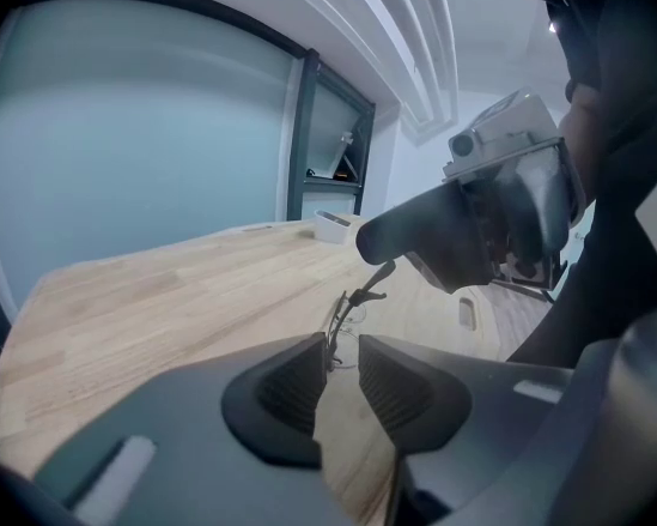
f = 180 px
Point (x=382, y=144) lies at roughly 1.59 m from the camera.
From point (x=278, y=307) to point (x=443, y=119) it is 3.13 m.
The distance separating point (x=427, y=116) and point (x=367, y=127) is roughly 1.23 m.
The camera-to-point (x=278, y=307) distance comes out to 0.29 m.
